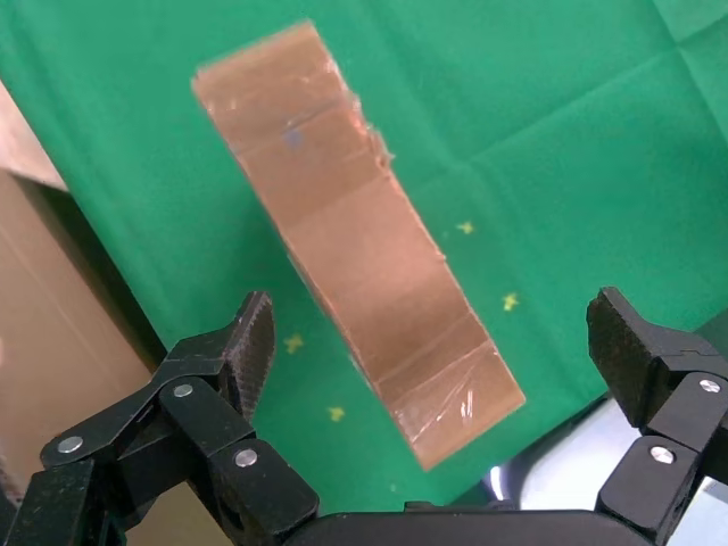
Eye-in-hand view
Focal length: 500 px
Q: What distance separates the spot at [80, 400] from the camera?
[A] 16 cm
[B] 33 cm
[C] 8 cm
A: [B] 33 cm
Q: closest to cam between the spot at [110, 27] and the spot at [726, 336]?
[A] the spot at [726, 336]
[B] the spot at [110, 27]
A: [B] the spot at [110, 27]
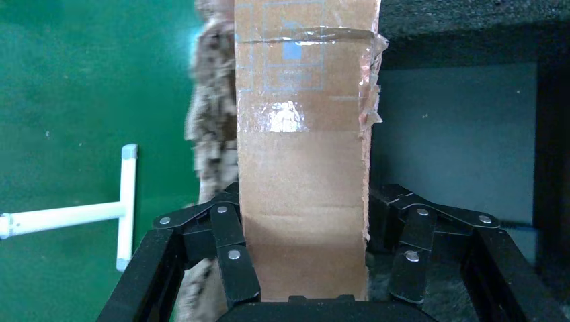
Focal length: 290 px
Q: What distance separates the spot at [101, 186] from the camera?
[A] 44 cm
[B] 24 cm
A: [A] 44 cm
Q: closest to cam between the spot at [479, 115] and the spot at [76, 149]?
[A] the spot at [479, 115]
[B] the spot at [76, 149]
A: [A] the spot at [479, 115]
